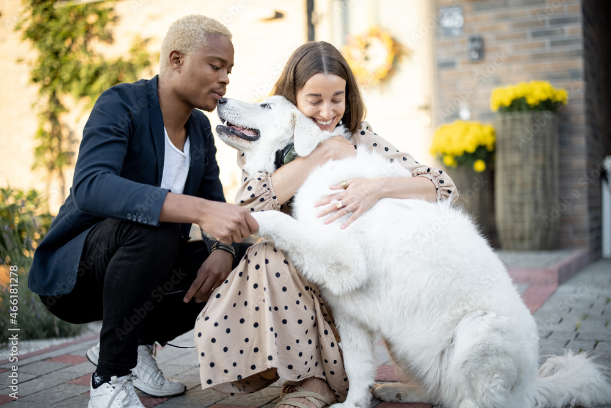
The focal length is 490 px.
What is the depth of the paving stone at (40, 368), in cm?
265.6
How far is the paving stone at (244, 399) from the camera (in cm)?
216.8
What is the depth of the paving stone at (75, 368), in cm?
262.7
